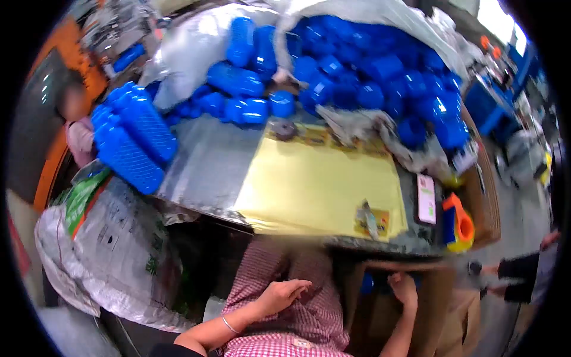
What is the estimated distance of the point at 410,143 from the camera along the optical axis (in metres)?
0.507

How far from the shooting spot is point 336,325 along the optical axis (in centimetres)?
38.9

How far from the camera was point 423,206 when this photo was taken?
43.7 cm

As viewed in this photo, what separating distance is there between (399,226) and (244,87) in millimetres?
697

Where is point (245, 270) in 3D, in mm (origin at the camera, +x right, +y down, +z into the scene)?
(-125, 262, 511)

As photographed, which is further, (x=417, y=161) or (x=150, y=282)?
(x=150, y=282)

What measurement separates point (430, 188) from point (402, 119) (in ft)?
0.813

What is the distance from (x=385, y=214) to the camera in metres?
0.447

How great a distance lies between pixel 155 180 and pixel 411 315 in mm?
934

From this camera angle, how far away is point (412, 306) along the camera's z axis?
310 mm

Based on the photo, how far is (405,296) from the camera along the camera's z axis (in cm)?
36.0

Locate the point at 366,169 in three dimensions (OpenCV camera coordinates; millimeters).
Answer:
(247, -50, 523)

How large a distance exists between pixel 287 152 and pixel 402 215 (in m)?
0.398

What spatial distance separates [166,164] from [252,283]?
1.756ft

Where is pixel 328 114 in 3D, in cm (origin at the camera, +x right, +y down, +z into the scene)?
(12.4, -20.6, 49.6)

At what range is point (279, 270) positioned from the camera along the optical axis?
1.646ft

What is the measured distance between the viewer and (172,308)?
0.711 metres

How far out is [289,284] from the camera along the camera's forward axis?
378 millimetres

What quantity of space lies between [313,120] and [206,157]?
0.390 meters
